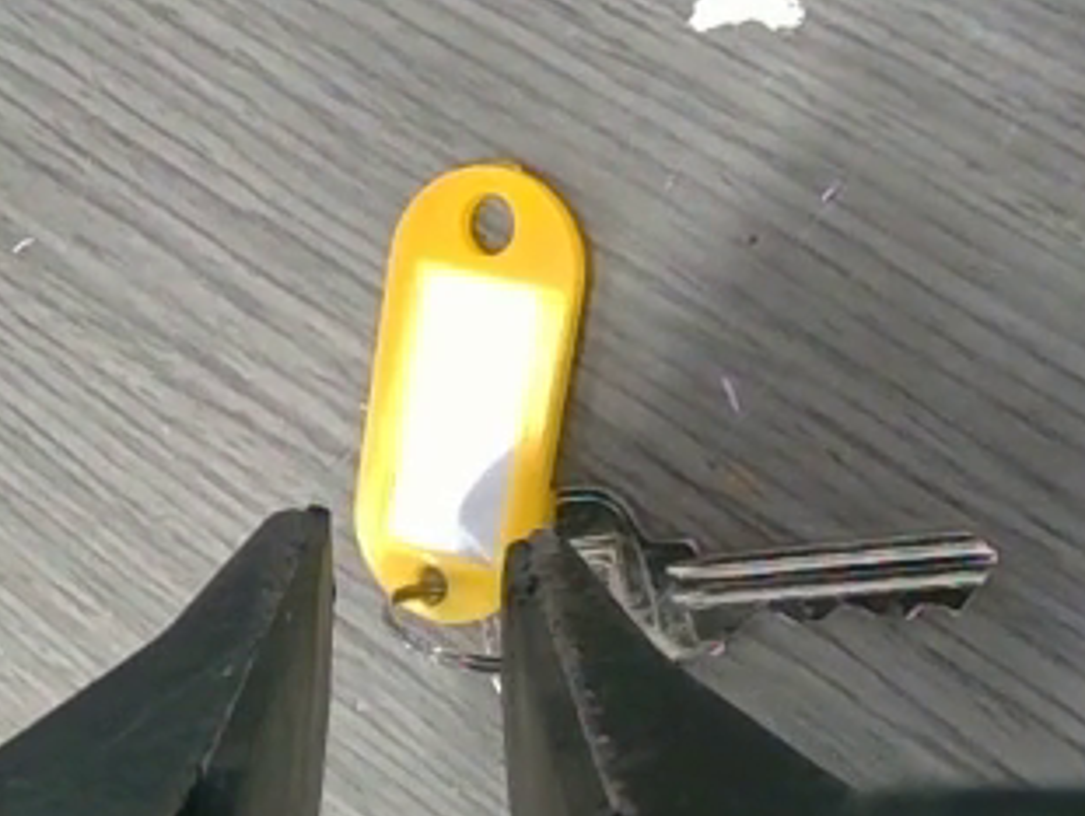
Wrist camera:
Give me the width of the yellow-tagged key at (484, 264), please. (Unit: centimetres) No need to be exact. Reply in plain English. roughly 2 centimetres
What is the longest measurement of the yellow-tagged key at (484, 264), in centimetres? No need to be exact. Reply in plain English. 5 centimetres.
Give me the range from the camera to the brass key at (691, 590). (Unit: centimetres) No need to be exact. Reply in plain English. Approximately 15 centimetres.
